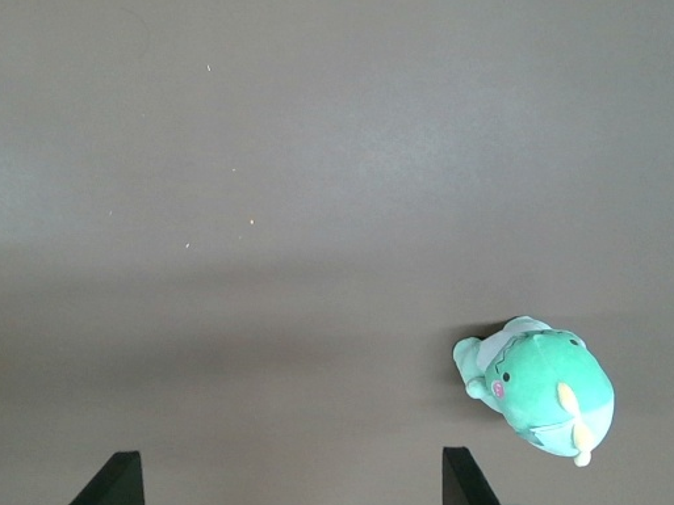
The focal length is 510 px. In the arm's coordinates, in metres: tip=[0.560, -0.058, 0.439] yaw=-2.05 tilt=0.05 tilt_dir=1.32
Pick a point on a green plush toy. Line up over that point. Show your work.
Green plush toy: at (540, 387)
Where the gripper would land: (331, 276)
Error right in the picture ≈ 0.182 m
Error up in the picture ≈ -0.072 m
Picture right, in the arm's axes = (cos(yaw), sin(yaw)) = (cos(-2.05), sin(-2.05)) = (-0.461, -0.887)
Picture up, in the arm's axes = (-sin(yaw), cos(yaw)) = (0.887, -0.461)
Move = error right × picture right + error up × picture up = 0.182 × (-0.461, -0.887) + (-0.072) × (0.887, -0.461) = (-0.148, -0.128) m
Goal = tip + move = (0.560, -0.058) + (-0.148, -0.128) = (0.412, -0.186) m
Length of the move = √((-0.148)² + (-0.128)²) = 0.196 m
Lined up to begin with (within 0.02 m)? 0.196 ≥ 0.02, so no
